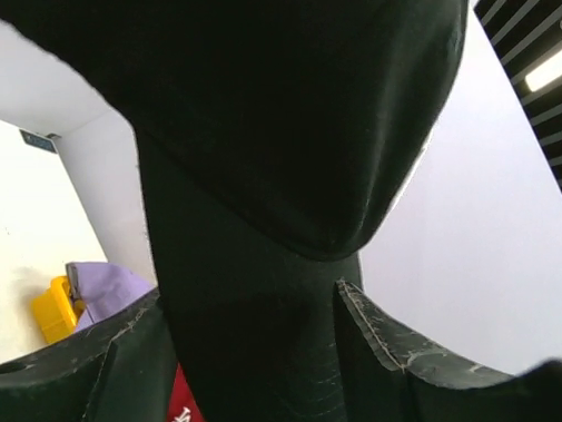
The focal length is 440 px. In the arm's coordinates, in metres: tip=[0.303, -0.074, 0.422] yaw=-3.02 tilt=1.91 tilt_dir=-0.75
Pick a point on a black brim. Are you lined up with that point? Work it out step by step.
Black brim: at (246, 303)
Where the gripper would land, going straight down: (258, 289)
Error right in the image ≈ -0.001 m
Error up in the image ≈ -0.015 m
Image right, in the arm's axes = (cos(yaw), sin(yaw)) = (cos(-3.02), sin(-3.02)) = (-0.993, -0.121)
Image up, in the arm's axes = (-sin(yaw), cos(yaw)) = (0.121, -0.993)
Move = error right × image right + error up × image up = -0.001 × (-0.993, -0.121) + (-0.015) × (0.121, -0.993) = (-0.001, 0.015) m
Goal = tip + move = (0.303, -0.074) + (-0.001, 0.015) = (0.302, -0.059) m
Length of the move = √((-0.001)² + 0.015²) = 0.015 m
Lined up (within 0.02 m)? 0.015 < 0.02, so yes
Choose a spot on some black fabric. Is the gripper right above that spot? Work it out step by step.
Black fabric: at (284, 91)
Where the gripper would land, going straight down: (258, 289)
Error right in the image ≈ -0.046 m, ignoring height (the point only appears right of the landing spot because of the viewpoint)
Error up in the image ≈ -0.042 m, ignoring height (the point only appears above the landing spot because of the viewpoint)
Image right, in the arm's axes = (cos(yaw), sin(yaw)) = (cos(-3.02), sin(-3.02)) = (-0.993, -0.121)
Image up, in the arm's axes = (-sin(yaw), cos(yaw)) = (0.121, -0.993)
Move = error right × image right + error up × image up = -0.046 × (-0.993, -0.121) + (-0.042) × (0.121, -0.993) = (0.041, 0.047) m
Goal = tip + move = (0.303, -0.074) + (0.041, 0.047) = (0.344, -0.027) m
Length of the move = √(0.041² + 0.047²) = 0.062 m
Lined up (within 0.02 m)? 0.062 ≥ 0.02, so no
